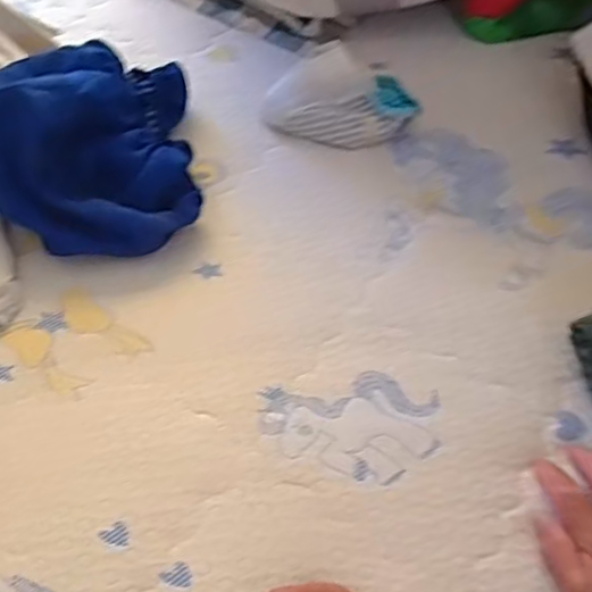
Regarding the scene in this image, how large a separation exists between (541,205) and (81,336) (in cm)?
46.4

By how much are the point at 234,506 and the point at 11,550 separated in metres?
0.165

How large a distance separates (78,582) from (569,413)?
0.398m

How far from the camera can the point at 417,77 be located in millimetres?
889

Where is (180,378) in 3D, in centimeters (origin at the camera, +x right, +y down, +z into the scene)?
(-9.8, 7.0, 56.9)

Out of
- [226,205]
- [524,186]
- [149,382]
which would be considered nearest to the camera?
[149,382]

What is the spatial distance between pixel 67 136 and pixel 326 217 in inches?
9.98

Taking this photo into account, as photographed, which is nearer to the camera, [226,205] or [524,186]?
[226,205]

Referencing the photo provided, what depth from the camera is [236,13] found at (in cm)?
93.7

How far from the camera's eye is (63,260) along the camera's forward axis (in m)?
0.640

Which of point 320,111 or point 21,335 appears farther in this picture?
point 320,111

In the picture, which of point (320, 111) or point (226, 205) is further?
point (320, 111)

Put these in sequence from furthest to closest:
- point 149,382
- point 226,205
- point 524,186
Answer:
point 524,186 > point 226,205 > point 149,382

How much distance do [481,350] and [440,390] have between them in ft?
0.189

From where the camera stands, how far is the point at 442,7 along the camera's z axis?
0.947m

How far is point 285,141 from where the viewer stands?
0.773m

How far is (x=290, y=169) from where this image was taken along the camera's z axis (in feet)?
2.401

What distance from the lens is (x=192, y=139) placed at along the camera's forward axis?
75.4cm

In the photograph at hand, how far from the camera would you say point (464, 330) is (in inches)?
24.75

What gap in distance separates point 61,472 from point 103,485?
0.119ft

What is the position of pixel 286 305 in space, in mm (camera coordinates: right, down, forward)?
(-12, 11, 630)

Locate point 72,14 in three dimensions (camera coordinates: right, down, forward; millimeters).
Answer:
(-303, -372, 935)

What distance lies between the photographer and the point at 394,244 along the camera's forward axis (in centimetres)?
69.2
